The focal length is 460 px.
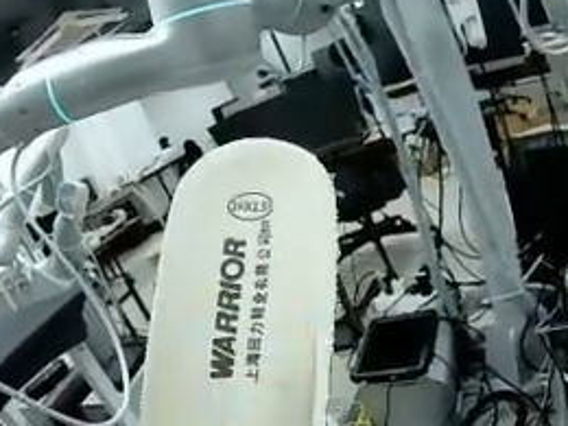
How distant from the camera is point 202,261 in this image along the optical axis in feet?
0.57

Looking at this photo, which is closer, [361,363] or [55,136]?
[361,363]

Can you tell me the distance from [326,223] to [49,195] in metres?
1.67

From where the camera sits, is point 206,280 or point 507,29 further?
point 507,29

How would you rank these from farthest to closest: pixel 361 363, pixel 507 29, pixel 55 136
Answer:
pixel 55 136 → pixel 361 363 → pixel 507 29

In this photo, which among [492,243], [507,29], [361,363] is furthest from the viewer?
[361,363]

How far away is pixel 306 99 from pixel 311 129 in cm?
10.9

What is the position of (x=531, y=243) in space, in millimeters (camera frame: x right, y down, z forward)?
(749, 69, 1258)

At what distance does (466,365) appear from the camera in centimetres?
113.1

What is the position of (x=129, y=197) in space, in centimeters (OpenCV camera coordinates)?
(-191.2, -23.3, 556.3)

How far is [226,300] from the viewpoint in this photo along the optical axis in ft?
0.54

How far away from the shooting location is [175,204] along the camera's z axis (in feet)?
0.62

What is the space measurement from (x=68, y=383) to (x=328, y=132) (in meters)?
1.56

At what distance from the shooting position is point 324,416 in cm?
14.2

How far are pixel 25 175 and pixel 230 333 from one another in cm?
134.1

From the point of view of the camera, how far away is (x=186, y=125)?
21.616 feet

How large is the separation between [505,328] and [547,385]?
189mm

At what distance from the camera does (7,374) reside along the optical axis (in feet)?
3.40

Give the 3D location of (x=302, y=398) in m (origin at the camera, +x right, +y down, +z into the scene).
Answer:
(0.006, 0.062, 0.145)

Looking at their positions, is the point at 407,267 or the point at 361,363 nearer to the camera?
the point at 361,363

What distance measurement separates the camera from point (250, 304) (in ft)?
0.53

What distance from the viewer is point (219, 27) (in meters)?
0.51

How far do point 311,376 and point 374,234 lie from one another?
221.9cm
